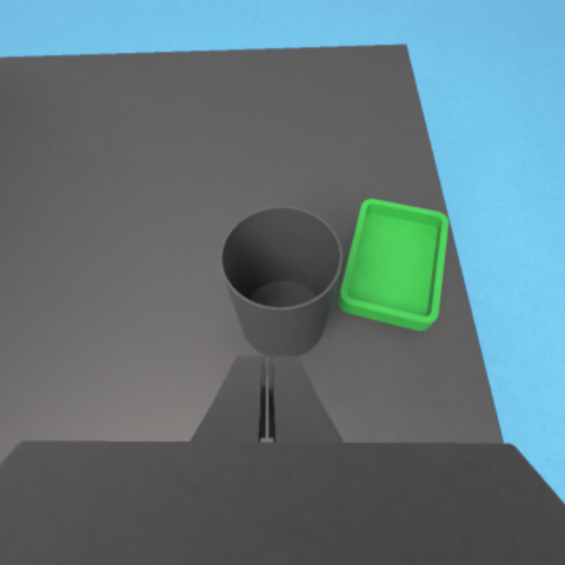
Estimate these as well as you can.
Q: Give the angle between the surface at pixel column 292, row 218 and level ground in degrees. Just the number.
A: 89
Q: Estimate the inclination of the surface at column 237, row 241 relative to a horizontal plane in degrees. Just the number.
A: 89
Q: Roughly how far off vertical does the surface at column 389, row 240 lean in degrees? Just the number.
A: 90
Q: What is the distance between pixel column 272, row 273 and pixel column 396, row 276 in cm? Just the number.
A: 12
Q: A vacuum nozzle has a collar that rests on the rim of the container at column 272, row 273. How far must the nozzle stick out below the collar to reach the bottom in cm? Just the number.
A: 11
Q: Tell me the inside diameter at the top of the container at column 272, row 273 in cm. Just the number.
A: 8
